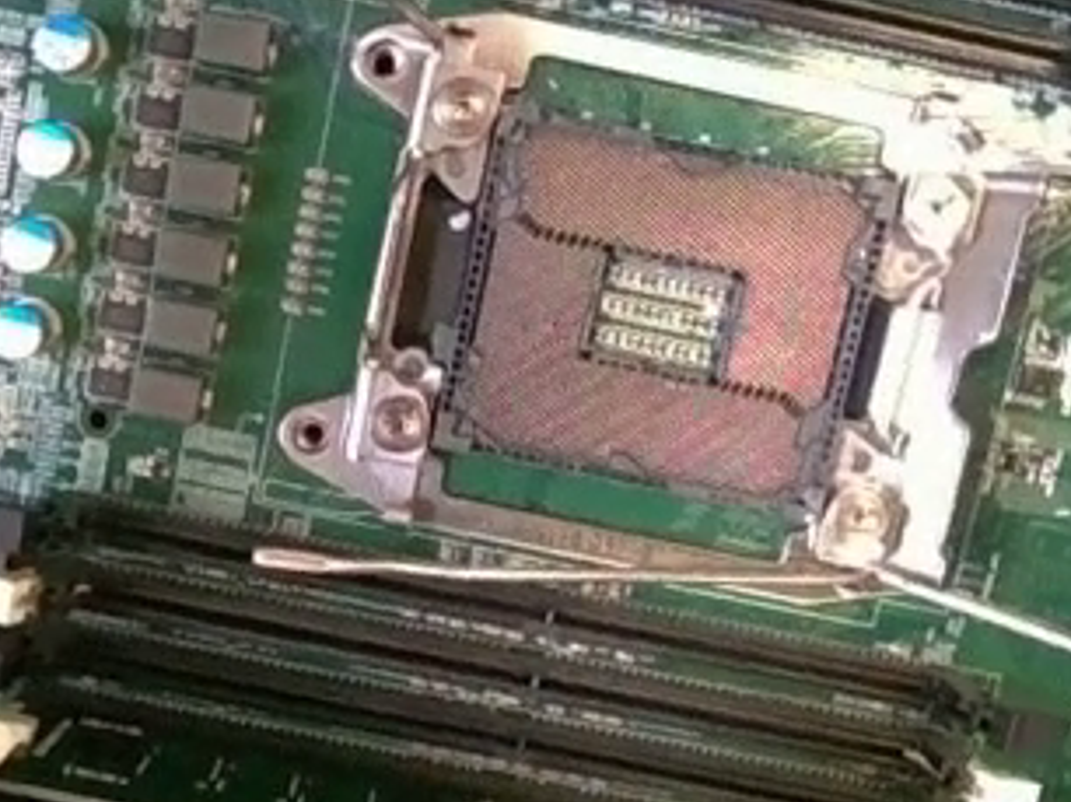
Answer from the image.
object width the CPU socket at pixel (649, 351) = 8.4 cm
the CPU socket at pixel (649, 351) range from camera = 20.5 cm
